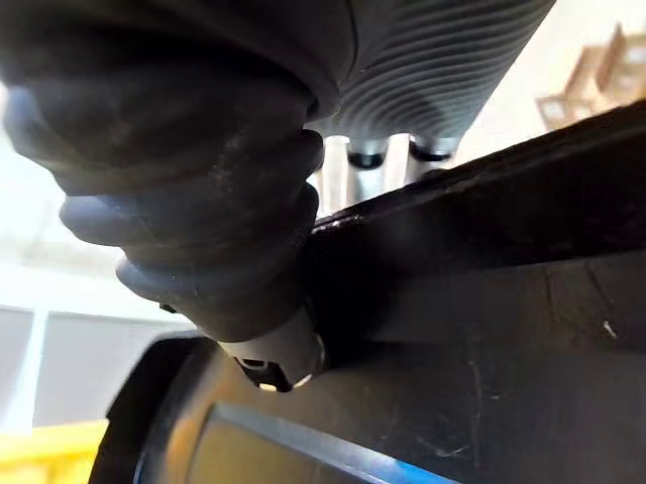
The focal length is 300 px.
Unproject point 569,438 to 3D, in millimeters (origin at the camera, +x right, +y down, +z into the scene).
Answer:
(83, 59, 97)

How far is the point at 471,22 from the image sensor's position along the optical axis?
10.7cm

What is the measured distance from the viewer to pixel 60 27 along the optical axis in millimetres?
41

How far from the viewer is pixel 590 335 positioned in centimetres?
10.2

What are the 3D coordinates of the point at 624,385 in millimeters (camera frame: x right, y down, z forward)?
(93, 40, 90)

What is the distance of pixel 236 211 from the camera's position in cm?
8.2

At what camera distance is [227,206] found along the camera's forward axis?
0.266 feet

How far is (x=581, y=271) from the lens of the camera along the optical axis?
11.0cm

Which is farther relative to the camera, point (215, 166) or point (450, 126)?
point (450, 126)

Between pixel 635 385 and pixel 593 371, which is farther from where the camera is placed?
pixel 593 371

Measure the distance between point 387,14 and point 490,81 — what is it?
2.17 inches

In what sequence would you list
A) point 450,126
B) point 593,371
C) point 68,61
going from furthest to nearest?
point 450,126 → point 593,371 → point 68,61

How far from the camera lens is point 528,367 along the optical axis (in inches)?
4.31

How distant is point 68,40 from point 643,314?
0.398 feet

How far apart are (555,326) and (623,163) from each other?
0.210ft

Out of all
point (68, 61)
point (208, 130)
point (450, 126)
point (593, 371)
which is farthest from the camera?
point (450, 126)

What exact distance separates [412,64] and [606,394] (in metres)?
0.131

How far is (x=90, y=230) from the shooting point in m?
0.065

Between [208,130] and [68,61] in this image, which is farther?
[208,130]

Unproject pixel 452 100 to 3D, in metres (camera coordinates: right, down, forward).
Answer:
(0.059, -0.066, 0.130)

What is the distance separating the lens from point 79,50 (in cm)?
4.8

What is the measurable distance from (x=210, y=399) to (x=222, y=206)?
11.5 cm

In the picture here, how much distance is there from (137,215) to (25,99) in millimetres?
24
